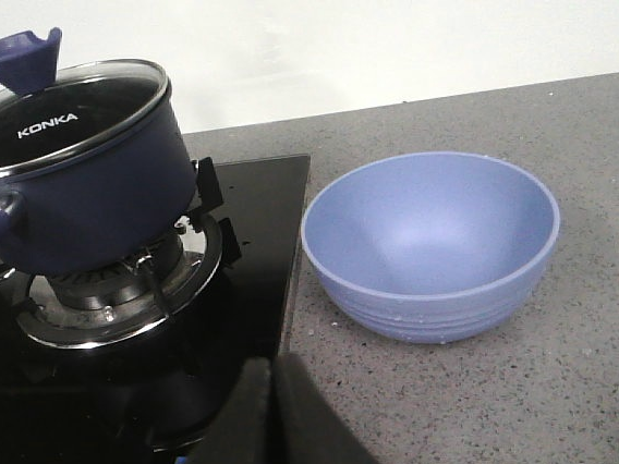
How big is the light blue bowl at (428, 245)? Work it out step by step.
Actual size ≈ 13.5 cm
Edge pixels: (304, 247), (553, 247)
Size in pixels = 553 − 304 = 249 px
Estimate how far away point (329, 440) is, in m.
0.080
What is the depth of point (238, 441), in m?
0.079
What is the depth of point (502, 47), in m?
0.566
